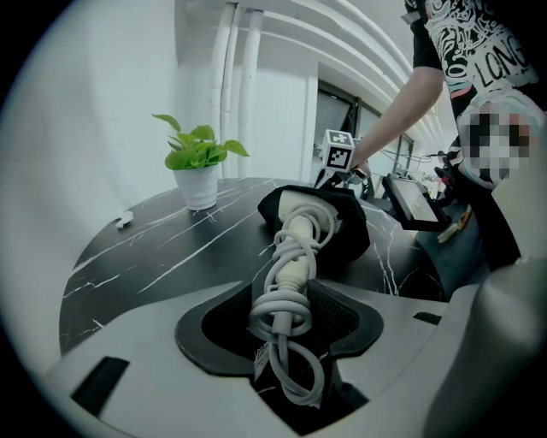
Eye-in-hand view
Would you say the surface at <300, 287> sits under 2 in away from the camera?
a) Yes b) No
b) No
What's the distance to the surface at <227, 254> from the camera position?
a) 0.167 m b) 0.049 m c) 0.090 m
a) 0.167 m
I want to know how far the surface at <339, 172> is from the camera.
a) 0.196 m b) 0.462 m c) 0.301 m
c) 0.301 m
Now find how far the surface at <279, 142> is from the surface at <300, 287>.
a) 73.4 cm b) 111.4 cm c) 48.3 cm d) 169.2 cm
b) 111.4 cm
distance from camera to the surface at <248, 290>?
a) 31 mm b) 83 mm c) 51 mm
b) 83 mm
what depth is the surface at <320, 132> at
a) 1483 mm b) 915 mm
a) 1483 mm
